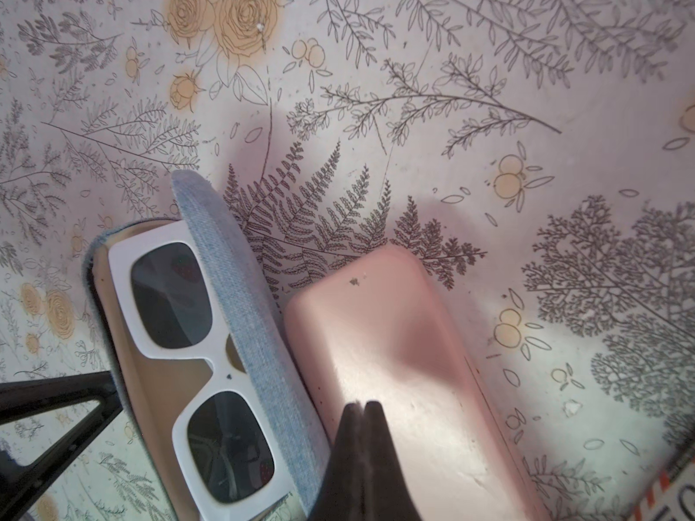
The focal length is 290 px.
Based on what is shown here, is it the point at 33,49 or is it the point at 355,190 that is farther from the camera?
the point at 33,49

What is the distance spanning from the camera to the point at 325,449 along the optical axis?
11.0 cm

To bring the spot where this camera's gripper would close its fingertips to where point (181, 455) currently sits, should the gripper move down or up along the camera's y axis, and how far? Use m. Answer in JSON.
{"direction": "down", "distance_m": 0.028}

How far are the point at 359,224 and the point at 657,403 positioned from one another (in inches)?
5.60

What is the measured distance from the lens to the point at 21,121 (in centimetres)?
19.9

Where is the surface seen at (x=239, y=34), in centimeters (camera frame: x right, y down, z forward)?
(-5.3, -10.4, 14.7)

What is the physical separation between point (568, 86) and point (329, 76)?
100 millimetres

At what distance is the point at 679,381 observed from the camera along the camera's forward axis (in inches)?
4.32

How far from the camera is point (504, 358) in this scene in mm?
129

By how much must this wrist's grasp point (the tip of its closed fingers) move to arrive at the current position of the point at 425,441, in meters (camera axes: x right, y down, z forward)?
(0.025, 0.017, 0.019)

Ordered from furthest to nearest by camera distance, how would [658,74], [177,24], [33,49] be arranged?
1. [33,49]
2. [177,24]
3. [658,74]

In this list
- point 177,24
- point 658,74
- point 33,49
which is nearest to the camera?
point 658,74

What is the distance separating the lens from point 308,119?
5.59 inches

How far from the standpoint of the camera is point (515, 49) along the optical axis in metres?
0.11

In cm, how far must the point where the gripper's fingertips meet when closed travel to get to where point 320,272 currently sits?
7.4

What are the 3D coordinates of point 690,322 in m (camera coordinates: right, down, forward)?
(0.134, 0.023, 0.107)

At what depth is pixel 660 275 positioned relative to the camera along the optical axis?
108 millimetres

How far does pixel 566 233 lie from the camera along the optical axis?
116 millimetres

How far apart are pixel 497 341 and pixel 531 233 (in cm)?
4.7

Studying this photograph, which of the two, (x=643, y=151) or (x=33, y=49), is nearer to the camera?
(x=643, y=151)

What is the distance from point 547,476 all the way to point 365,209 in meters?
0.14

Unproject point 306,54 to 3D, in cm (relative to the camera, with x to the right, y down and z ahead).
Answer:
(-1.9, -9.1, 13.8)

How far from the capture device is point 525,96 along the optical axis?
0.375 ft

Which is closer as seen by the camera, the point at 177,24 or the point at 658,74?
the point at 658,74

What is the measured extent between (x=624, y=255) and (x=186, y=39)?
0.23 meters

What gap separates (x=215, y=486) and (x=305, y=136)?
0.15 meters

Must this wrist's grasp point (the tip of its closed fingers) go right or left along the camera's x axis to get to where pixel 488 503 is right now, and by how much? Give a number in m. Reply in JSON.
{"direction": "right", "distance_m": 0.049}
